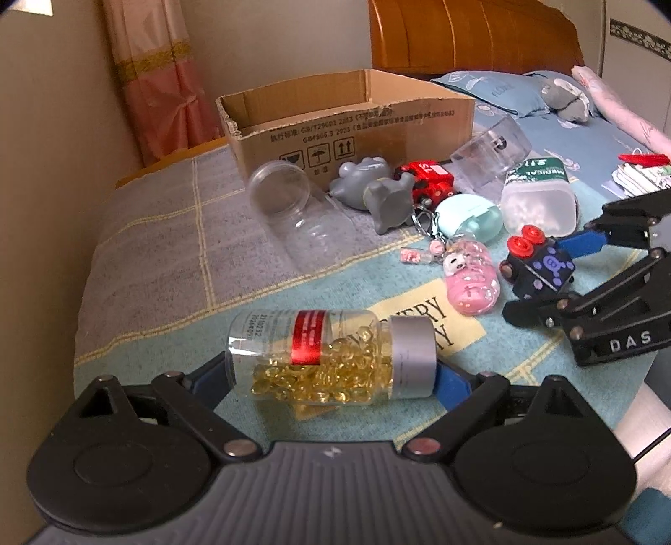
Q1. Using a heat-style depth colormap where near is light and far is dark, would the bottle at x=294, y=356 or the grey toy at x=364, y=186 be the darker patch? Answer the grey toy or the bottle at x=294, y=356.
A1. The grey toy.

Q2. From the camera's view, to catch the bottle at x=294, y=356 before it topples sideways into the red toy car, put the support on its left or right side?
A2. Right.

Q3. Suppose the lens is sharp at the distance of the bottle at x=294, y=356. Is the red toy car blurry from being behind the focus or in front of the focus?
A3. Behind the focus.

